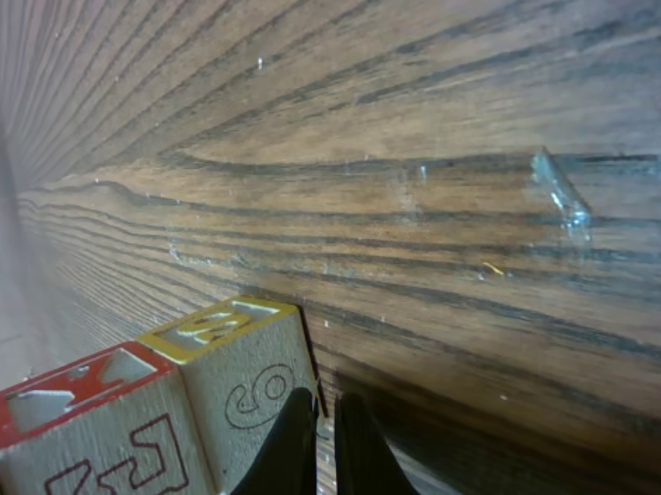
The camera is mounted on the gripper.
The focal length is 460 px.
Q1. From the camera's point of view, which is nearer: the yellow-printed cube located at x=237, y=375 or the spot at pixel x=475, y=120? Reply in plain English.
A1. Looking at the yellow-printed cube located at x=237, y=375 and the spot at pixel x=475, y=120, the camera sits closer to the spot at pixel x=475, y=120.

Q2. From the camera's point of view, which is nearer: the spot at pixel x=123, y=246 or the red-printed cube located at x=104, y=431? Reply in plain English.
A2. Looking at the spot at pixel x=123, y=246 and the red-printed cube located at x=104, y=431, the camera sits closer to the red-printed cube located at x=104, y=431.

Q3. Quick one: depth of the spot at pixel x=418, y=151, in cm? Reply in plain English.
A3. Relative to the camera, the spot at pixel x=418, y=151 sits at a depth of 7.0 centimetres.

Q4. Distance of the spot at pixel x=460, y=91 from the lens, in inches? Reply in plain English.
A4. In this image, the depth of the spot at pixel x=460, y=91 is roughly 2.4 inches.

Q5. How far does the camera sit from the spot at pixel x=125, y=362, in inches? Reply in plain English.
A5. Along the camera's viewing axis, the spot at pixel x=125, y=362 is 3.6 inches out.

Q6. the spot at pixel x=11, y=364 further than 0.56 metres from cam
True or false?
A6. true

